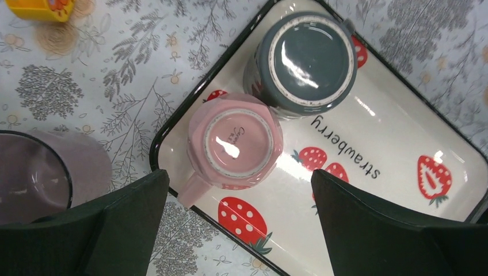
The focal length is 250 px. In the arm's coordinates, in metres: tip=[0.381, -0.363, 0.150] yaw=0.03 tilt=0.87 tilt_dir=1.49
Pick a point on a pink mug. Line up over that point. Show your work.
Pink mug: at (236, 141)
Spot straight below the gripper: (238, 167)
Error right in the image: about -0.001 m
Error up in the image: about 0.018 m
Image right, in the arm's axes = (cos(yaw), sin(yaw)) = (cos(0.03), sin(0.03)) = (1.000, 0.030)
Image up, in the arm's axes = (-sin(yaw), cos(yaw)) = (-0.030, 1.000)
Move = error right * image right + error up * image up = -0.001 * (1.000, 0.030) + 0.018 * (-0.030, 1.000) = (-0.002, 0.018) m
Target = tip + move = (0.381, -0.363) + (-0.002, 0.018) = (0.379, -0.345) m
Length of the move = sqrt((-0.002)^2 + 0.018^2) = 0.018 m
Already lined up (within 0.02 m)? 0.018 < 0.02, so yes
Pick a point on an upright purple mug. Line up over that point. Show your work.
Upright purple mug: at (34, 178)
Spot straight below the gripper: (238, 167)
Error right in the image: about -0.182 m
Error up in the image: about -0.018 m
Image right, in the arm's axes = (cos(yaw), sin(yaw)) = (cos(0.03), sin(0.03)) = (1.000, 0.030)
Image up, in the arm's axes = (-sin(yaw), cos(yaw)) = (-0.030, 1.000)
Move = error right * image right + error up * image up = -0.182 * (1.000, 0.030) + (-0.018) * (-0.030, 1.000) = (-0.181, -0.023) m
Target = tip + move = (0.381, -0.363) + (-0.181, -0.023) = (0.200, -0.386) m
Length of the move = sqrt((-0.181)^2 + (-0.023)^2) = 0.182 m
Already lined up (within 0.02 m)? 0.182 >= 0.02, so no
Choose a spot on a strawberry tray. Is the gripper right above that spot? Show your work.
Strawberry tray: at (397, 123)
Spot straight below the gripper: (238, 167)
Error right in the image: about 0.205 m
Error up in the image: about 0.037 m
Image right, in the arm's axes = (cos(yaw), sin(yaw)) = (cos(0.03), sin(0.03)) = (1.000, 0.030)
Image up, in the arm's axes = (-sin(yaw), cos(yaw)) = (-0.030, 1.000)
Move = error right * image right + error up * image up = 0.205 * (1.000, 0.030) + 0.037 * (-0.030, 1.000) = (0.204, 0.043) m
Target = tip + move = (0.381, -0.363) + (0.204, 0.043) = (0.585, -0.320) m
Length of the move = sqrt(0.204^2 + 0.043^2) = 0.208 m
Lined up (within 0.02 m)? 0.208 >= 0.02, so no
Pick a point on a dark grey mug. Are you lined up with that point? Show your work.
Dark grey mug: at (307, 57)
Spot straight below the gripper: (238, 167)
Error right in the image: about 0.058 m
Error up in the image: about 0.083 m
Image right, in the arm's axes = (cos(yaw), sin(yaw)) = (cos(0.03), sin(0.03)) = (1.000, 0.030)
Image up, in the arm's axes = (-sin(yaw), cos(yaw)) = (-0.030, 1.000)
Move = error right * image right + error up * image up = 0.058 * (1.000, 0.030) + 0.083 * (-0.030, 1.000) = (0.056, 0.085) m
Target = tip + move = (0.381, -0.363) + (0.056, 0.085) = (0.437, -0.278) m
Length of the move = sqrt(0.056^2 + 0.085^2) = 0.102 m
Lined up (within 0.02 m)? 0.102 >= 0.02, so no
